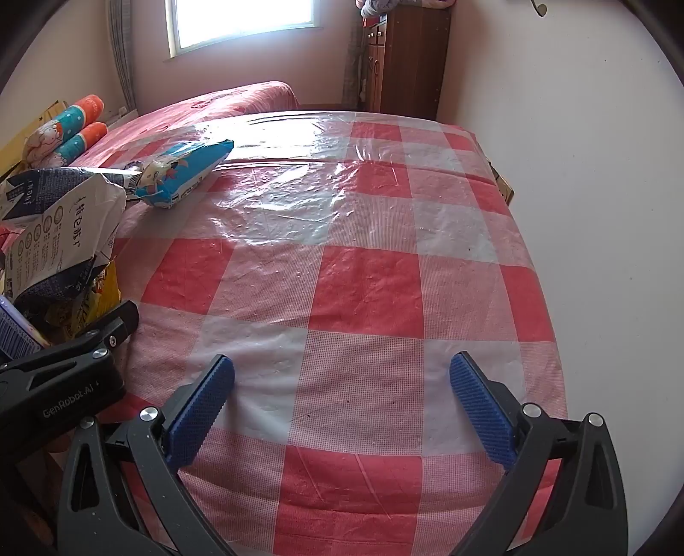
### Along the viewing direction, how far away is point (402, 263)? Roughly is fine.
15 cm

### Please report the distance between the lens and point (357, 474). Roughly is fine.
8 cm

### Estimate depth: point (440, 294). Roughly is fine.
14 cm

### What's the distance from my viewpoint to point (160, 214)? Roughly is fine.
18 cm

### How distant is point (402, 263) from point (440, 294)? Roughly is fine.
3 cm

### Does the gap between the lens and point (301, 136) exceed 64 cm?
no

